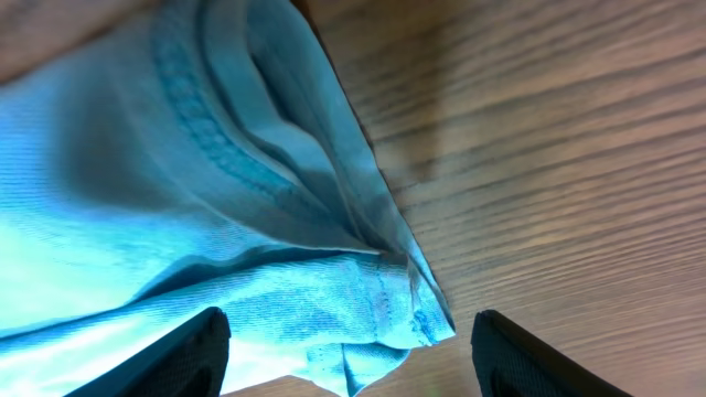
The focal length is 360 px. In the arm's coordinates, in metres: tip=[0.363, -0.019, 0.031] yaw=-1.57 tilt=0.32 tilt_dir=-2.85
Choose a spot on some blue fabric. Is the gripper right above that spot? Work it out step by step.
Blue fabric: at (260, 247)
Spot straight below the gripper: (343, 264)
Offset right in the picture ≈ -0.025 m
Offset up in the picture ≈ 0.003 m
Picture right, in the arm's axes = (cos(yaw), sin(yaw)) = (cos(-1.57), sin(-1.57)) = (0.001, -1.000)
Picture up, in the arm's axes = (-sin(yaw), cos(yaw)) = (1.000, 0.001)
Move = offset right × picture right + offset up × picture up = -0.025 × (0.001, -1.000) + 0.003 × (1.000, 0.001) = (0.003, 0.025) m
Goal = tip + move = (0.363, -0.019) + (0.003, 0.025) = (0.366, 0.006) m
Distance to move = √(0.003² + 0.025²) = 0.025 m
Lined up (within 0.02 m)? 0.025 ≥ 0.02, so no
